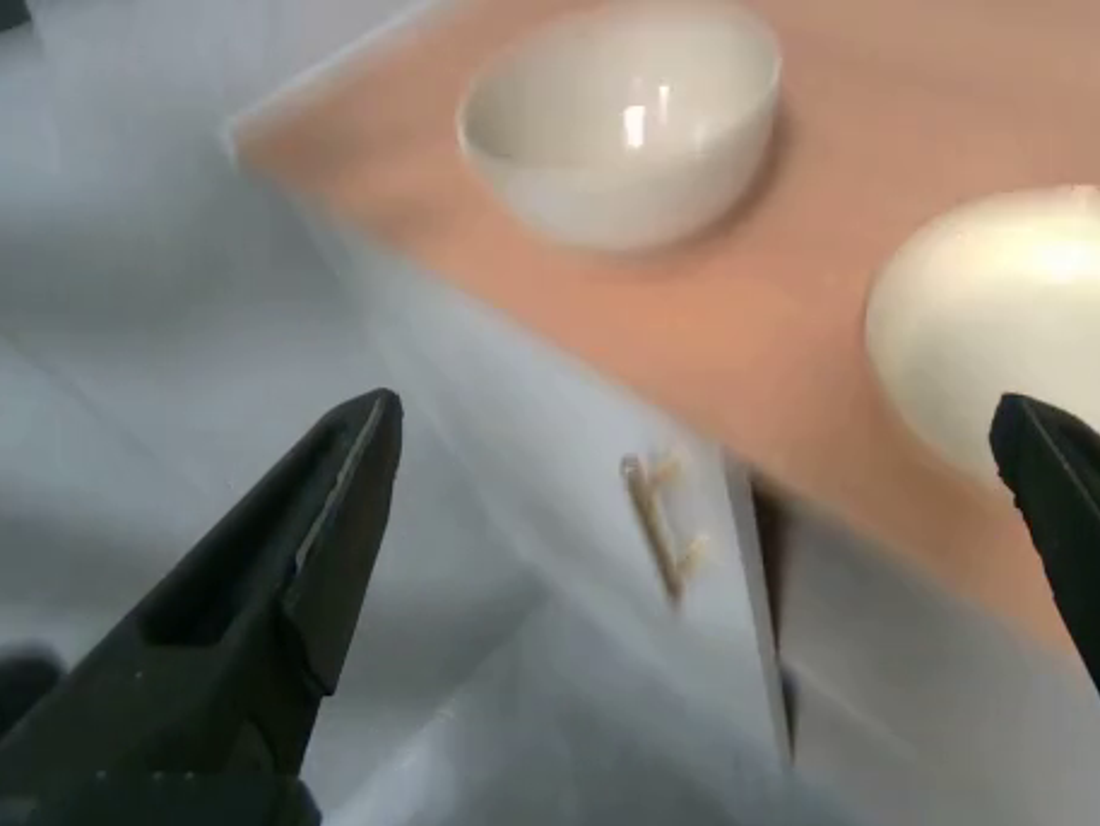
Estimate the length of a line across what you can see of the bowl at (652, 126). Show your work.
Real size ≈ 15.1 cm
Edges: (458, 126), (771, 126)
Size in pixels = 771 - 458 = 313 px
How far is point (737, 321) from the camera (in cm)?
35.4
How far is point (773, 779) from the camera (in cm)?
93.4
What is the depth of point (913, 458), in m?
0.293
